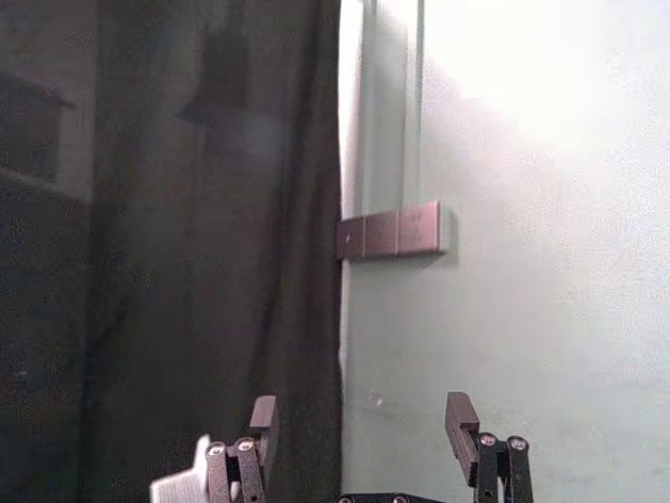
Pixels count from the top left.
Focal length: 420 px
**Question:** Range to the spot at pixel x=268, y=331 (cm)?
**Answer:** 87.7

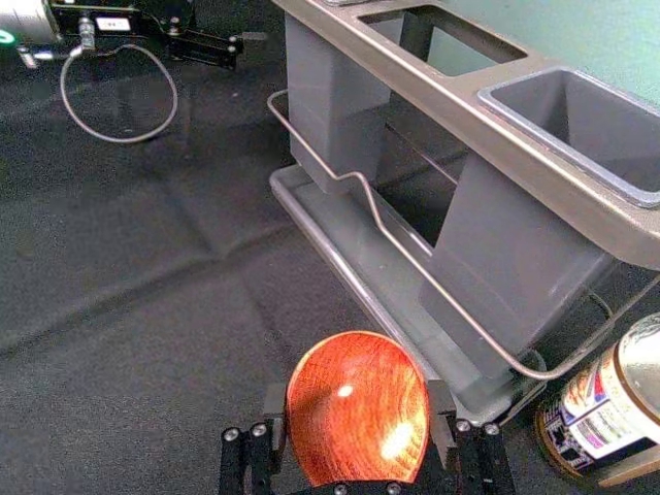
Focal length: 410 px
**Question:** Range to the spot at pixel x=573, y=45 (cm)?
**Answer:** 62.9

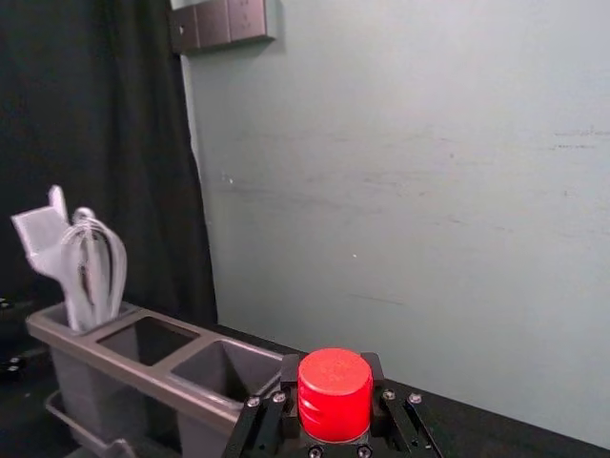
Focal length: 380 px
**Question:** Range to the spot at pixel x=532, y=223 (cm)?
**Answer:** 60.6

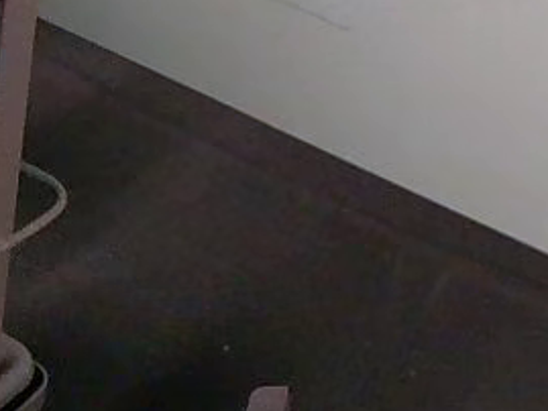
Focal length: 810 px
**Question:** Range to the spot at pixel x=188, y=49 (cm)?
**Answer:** 81.6

